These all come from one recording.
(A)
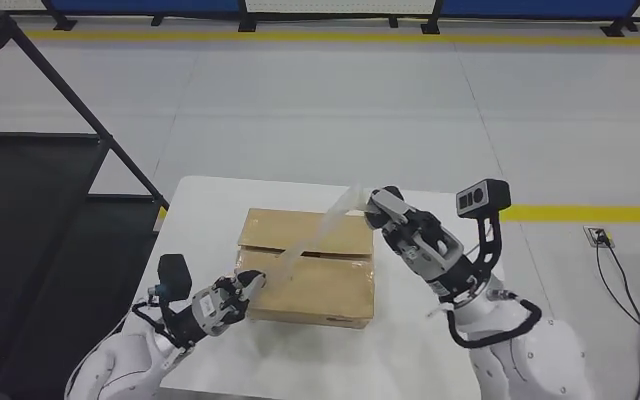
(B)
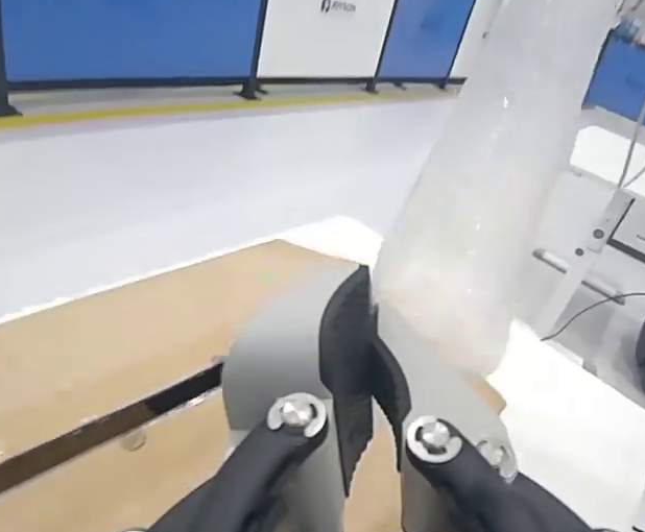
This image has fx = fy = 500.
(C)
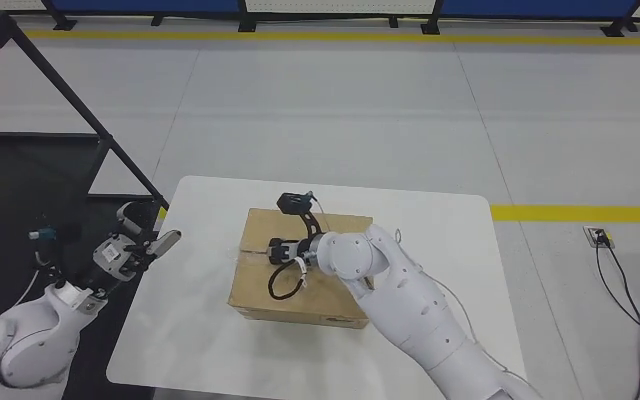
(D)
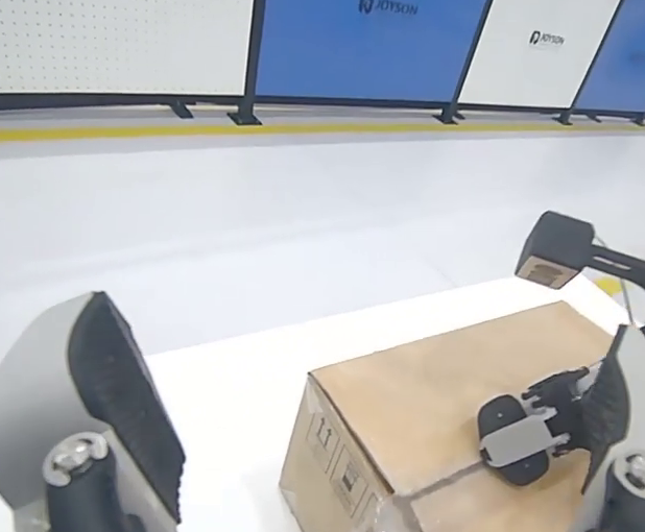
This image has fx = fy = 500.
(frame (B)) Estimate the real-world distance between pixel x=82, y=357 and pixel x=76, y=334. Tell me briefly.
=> ~2.4 centimetres
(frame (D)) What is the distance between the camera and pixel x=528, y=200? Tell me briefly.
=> It's roughly 255.2 centimetres from the lens.
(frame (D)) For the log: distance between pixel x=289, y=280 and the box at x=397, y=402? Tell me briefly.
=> Straight line: 135.3 centimetres.
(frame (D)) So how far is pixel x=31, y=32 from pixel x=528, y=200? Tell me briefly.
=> ~229.2 centimetres
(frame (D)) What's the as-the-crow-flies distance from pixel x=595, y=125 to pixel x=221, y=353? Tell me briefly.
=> About 429.7 centimetres apart.
